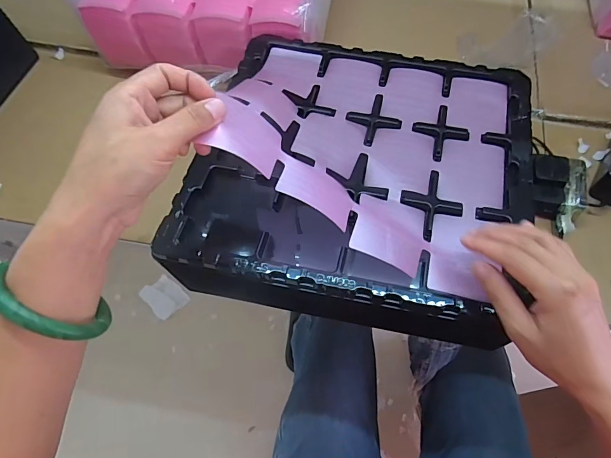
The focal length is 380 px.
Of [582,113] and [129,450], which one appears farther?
[129,450]

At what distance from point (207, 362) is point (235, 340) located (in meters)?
0.10

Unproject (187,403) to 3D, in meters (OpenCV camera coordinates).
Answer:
(-0.319, 0.485, 1.102)

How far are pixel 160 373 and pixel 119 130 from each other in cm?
102.5

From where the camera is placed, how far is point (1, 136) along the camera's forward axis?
0.62 metres

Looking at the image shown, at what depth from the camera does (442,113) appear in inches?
18.03

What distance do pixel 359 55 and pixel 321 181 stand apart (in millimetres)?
236

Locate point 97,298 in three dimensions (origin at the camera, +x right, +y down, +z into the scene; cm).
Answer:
(-15.3, 5.2, 30.6)

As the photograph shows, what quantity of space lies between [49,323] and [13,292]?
1.21 inches

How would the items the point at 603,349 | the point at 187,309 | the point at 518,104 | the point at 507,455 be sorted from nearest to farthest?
the point at 603,349 → the point at 518,104 → the point at 507,455 → the point at 187,309

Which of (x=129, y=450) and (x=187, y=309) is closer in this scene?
(x=129, y=450)

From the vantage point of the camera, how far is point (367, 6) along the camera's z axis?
27.35 inches

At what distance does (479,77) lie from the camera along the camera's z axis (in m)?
0.48

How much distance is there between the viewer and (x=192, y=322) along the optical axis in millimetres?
1204

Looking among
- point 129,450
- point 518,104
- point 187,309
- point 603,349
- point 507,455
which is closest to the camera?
point 603,349

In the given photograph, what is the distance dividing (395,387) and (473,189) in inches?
31.28

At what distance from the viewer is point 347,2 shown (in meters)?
0.69

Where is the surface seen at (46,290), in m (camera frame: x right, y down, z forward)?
(-0.163, 0.040, 0.264)

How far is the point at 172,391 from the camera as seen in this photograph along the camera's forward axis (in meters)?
1.12

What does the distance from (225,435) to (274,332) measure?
0.30 meters

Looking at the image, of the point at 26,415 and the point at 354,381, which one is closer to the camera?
the point at 26,415

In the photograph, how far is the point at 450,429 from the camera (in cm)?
55.3

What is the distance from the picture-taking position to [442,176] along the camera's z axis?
416 mm
